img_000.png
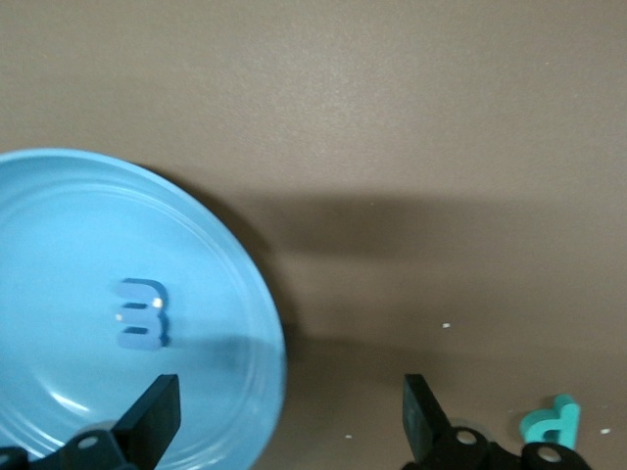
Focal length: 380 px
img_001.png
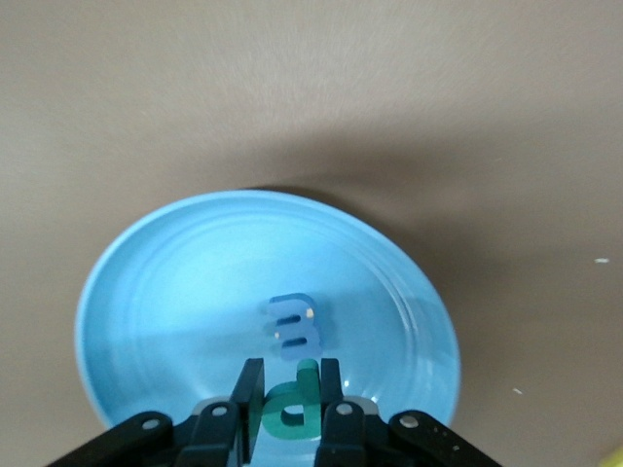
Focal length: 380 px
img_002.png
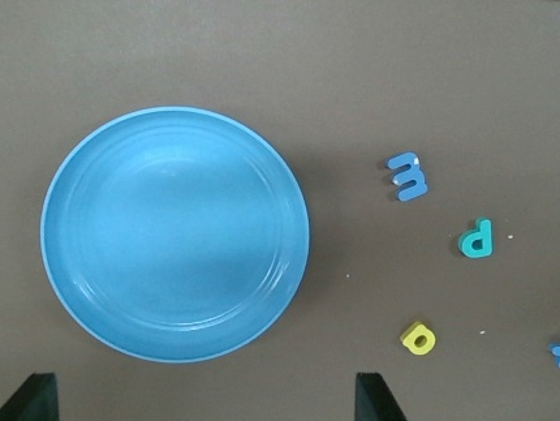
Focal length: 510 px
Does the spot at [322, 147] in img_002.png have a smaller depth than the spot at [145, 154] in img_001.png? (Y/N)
N
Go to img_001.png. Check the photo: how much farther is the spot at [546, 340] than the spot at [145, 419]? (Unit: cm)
9.2
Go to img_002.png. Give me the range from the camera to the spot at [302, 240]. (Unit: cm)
38.3
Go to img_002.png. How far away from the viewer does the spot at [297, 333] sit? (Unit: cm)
42.7
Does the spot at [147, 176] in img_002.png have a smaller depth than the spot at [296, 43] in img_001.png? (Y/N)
N
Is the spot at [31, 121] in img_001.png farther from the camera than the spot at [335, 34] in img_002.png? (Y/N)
N
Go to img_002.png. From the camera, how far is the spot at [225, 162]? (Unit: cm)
37.9
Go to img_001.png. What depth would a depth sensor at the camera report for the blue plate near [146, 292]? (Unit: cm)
20.2
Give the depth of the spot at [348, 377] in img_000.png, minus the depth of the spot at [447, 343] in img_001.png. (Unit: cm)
2.8
